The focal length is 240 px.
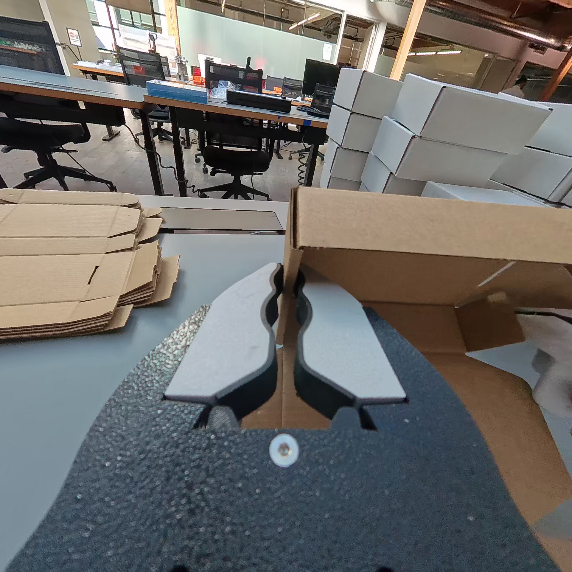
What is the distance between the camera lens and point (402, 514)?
0.041 metres

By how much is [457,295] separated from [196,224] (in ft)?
1.483

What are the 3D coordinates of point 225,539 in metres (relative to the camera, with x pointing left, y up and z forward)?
(0.010, -0.041, 0.038)

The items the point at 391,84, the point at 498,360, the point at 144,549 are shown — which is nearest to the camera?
the point at 144,549

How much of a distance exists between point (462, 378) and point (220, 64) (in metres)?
2.485

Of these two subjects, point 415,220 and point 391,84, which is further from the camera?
point 391,84

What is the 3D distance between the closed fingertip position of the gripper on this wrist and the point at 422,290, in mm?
114

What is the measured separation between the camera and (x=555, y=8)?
4977 mm

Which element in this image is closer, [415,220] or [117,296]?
[415,220]

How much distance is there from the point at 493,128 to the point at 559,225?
0.301m

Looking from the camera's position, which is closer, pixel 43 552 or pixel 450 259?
pixel 43 552

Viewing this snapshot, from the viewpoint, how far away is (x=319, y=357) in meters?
0.073

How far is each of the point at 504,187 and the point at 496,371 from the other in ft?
1.238

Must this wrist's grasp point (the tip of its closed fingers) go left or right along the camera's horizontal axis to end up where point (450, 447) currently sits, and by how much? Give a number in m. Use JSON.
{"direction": "right", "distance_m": 0.037}

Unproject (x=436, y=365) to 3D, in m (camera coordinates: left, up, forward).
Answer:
(-0.111, -0.058, 0.177)

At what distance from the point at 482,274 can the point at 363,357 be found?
149 mm

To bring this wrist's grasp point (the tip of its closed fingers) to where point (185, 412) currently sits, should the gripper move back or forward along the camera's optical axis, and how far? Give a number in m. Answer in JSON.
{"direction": "back", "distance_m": 0.083}

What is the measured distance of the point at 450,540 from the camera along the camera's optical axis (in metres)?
0.038

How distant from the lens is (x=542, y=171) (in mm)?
350

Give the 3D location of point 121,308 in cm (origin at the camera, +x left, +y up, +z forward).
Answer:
(19.5, -2.7, 28.5)

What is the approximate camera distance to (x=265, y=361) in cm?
7.2

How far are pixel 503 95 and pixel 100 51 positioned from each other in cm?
771.3

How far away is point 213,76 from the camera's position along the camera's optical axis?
6.086ft

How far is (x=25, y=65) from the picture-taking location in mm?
1643

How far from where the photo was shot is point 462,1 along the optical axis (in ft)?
15.861

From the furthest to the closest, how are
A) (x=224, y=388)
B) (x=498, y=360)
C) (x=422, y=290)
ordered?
1. (x=498, y=360)
2. (x=422, y=290)
3. (x=224, y=388)

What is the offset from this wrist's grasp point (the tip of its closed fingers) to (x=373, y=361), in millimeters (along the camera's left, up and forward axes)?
(-27, -34, -71)
